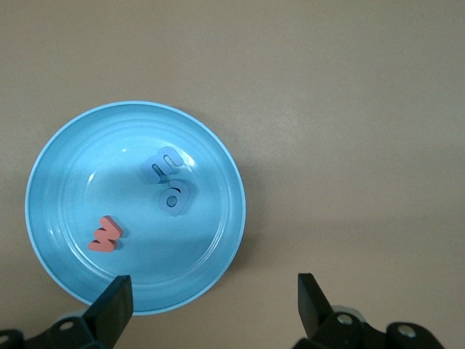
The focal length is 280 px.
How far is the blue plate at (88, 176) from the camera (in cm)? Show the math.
Physical span ~ 19.6 cm
Edge pixels: (28, 183), (242, 229)
Span in the image = sqrt((242 - 28)**2 + (229 - 183)**2) = 219 px
Distance = focal length * physical span / span in the image = 280 * 19.6 / 219 = 25.1 cm
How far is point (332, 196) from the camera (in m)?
0.29
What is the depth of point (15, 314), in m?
0.28
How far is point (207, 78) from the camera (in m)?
0.28
